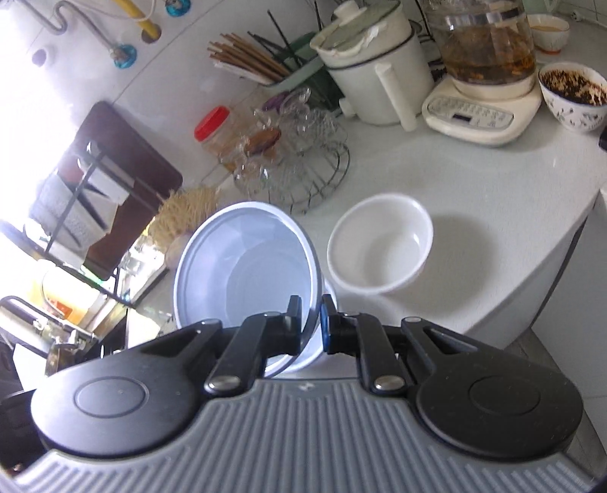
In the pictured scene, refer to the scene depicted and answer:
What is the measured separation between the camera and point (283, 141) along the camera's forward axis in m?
0.369

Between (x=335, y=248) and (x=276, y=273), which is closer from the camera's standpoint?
(x=276, y=273)

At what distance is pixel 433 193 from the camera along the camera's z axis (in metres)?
0.329

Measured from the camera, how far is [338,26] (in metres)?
0.358

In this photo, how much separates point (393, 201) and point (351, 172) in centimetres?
14.8

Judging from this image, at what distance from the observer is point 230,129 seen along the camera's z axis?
525 millimetres

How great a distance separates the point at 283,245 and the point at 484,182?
0.268 meters

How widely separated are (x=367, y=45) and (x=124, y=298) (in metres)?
0.761

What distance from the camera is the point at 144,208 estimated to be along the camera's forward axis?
0.546m

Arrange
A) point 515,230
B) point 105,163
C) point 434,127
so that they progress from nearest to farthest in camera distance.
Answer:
point 515,230 < point 434,127 < point 105,163

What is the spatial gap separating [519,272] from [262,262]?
243mm

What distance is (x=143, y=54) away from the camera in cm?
42.9

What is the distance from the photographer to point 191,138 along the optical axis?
1.929ft

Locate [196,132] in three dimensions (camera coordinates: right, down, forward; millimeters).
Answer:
(-231, -214, 522)

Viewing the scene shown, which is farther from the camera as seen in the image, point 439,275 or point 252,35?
point 252,35

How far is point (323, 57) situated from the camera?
386mm

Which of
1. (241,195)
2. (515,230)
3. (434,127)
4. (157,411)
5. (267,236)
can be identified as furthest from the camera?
(241,195)

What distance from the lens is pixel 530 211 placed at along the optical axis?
0.788 ft

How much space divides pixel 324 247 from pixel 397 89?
0.242 m

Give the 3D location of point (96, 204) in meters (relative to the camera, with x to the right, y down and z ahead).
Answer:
(-0.439, -0.064, 0.462)

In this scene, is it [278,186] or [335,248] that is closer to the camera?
[335,248]

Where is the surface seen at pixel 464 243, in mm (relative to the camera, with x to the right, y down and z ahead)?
(170, 9, 273)

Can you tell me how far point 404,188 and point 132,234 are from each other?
59.2cm
